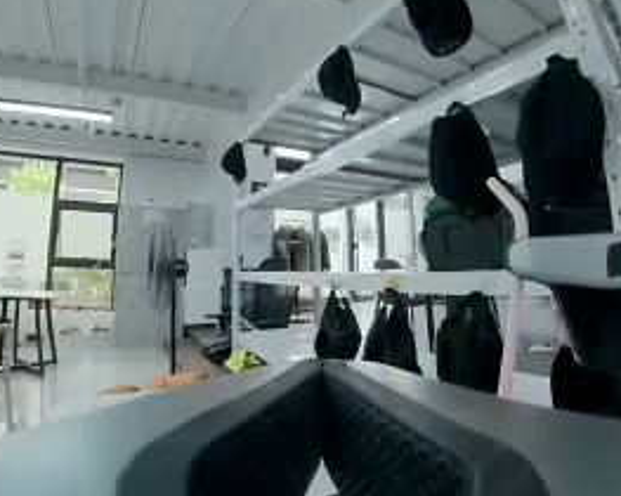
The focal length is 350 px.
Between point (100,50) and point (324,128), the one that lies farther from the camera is point (100,50).
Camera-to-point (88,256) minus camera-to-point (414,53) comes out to 10.8 ft.
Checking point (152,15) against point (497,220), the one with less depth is point (497,220).
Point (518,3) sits 3.0 ft from the camera.
